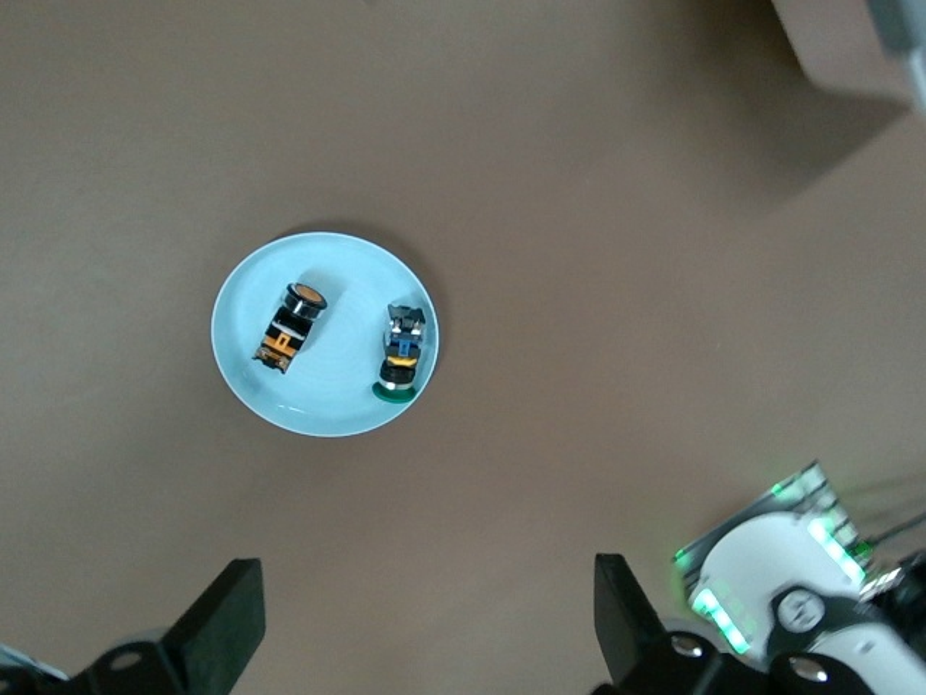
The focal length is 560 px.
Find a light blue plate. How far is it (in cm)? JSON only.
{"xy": [334, 404], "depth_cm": 51.0}
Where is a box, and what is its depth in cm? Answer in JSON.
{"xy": [868, 44], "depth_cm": 33.2}
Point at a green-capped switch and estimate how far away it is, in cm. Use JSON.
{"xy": [402, 349], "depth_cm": 46.0}
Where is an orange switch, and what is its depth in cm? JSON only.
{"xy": [291, 323], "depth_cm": 44.0}
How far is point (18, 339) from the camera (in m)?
0.447
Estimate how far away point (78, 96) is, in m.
0.386
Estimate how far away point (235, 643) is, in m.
0.131
